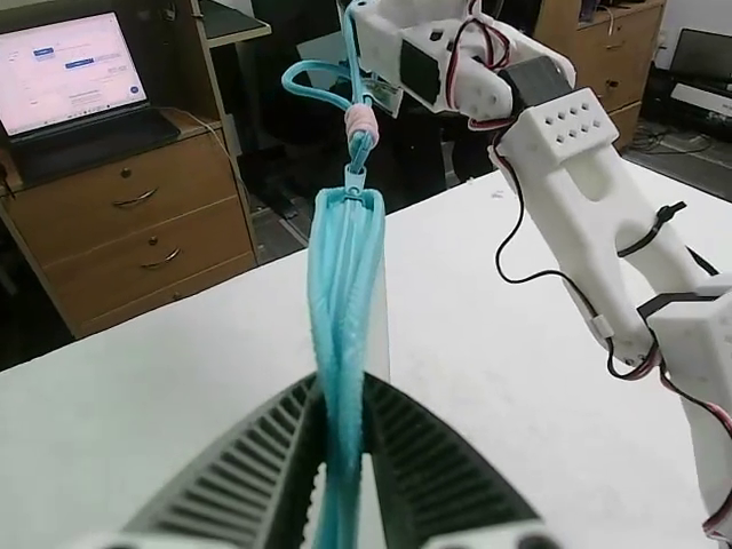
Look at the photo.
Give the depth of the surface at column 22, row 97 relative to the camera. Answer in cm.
roughly 144.1 cm

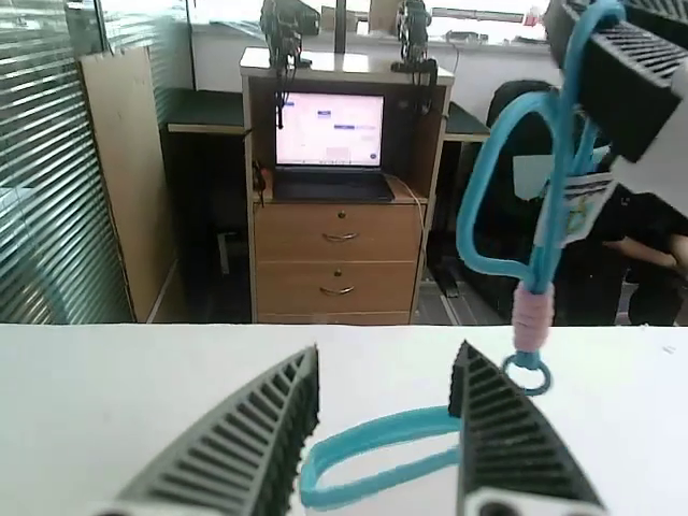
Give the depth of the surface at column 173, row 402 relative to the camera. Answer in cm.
roughly 59.6 cm

